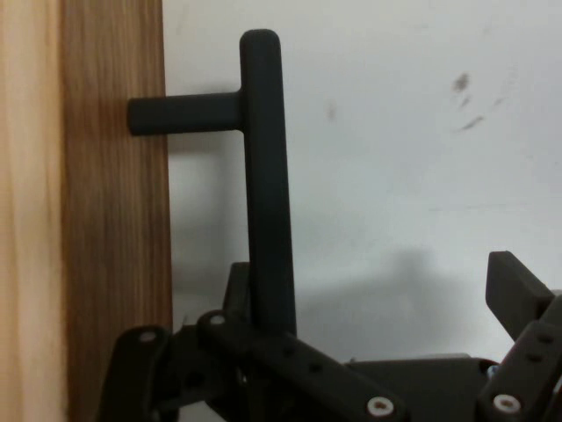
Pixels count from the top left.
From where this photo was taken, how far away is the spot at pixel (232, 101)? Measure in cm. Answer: 18.9
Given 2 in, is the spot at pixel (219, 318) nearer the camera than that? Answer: no
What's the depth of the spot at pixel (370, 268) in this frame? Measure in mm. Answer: 238
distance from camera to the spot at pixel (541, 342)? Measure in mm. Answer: 114
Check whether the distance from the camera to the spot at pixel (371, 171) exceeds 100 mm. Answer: yes
